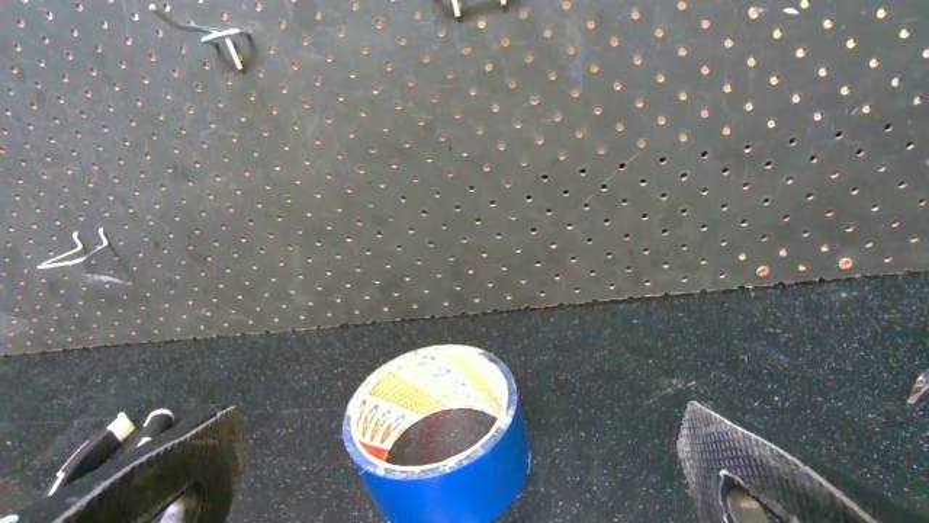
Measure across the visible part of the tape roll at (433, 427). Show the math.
True size ≈ 9.2 cm
Edges: (343, 436), (524, 432)
Size in the image = √((524 - 343)² + (436 - 432)²) = 181 px
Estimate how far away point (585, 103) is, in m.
0.301
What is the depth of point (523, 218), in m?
0.343
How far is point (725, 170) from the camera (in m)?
0.306
